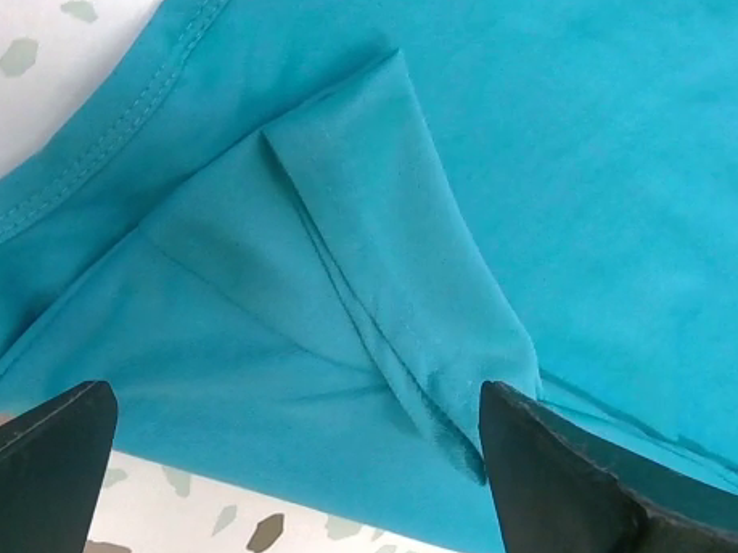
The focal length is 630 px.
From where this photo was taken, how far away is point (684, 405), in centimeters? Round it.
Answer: Estimated at 32 centimeters.
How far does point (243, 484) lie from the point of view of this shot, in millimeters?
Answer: Its depth is about 231 millimeters.
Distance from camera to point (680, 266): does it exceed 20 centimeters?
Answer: Yes
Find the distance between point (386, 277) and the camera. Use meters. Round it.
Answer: 0.22 meters from the camera.
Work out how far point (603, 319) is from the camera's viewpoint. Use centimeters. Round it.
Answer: 27 centimeters.
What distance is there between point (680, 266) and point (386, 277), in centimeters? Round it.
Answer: 14 centimeters
